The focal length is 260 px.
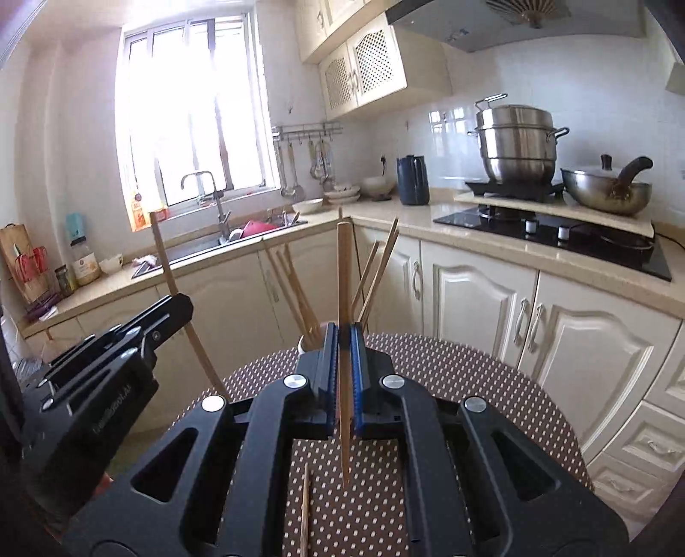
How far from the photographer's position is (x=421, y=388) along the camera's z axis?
0.074 m

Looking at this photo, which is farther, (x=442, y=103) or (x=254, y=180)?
(x=254, y=180)

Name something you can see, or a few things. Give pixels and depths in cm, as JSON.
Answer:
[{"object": "round dotted tabletop", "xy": [471, 377], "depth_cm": 33.7}, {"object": "pink holder", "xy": [306, 342], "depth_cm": 32.2}]

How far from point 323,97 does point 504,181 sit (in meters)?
1.338

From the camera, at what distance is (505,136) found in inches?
24.29

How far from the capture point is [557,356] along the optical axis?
1.544 feet

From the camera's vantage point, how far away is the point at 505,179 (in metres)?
0.687

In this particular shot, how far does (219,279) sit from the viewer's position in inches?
36.64

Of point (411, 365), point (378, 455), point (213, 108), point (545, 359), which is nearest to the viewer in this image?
point (378, 455)

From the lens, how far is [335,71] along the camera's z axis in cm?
129.8

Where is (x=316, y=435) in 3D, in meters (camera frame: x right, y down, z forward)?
(-0.008, 0.051, 0.066)

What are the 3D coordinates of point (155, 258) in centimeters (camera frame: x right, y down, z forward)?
(-97.4, -2.6, 110.9)

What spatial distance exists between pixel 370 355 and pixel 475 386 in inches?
12.59

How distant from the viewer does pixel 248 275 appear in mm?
989

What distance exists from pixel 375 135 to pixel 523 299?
151.9 centimetres

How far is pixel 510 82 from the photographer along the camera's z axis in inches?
30.23

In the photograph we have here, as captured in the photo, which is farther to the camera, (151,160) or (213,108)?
(213,108)

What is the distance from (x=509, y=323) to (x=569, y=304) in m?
0.197
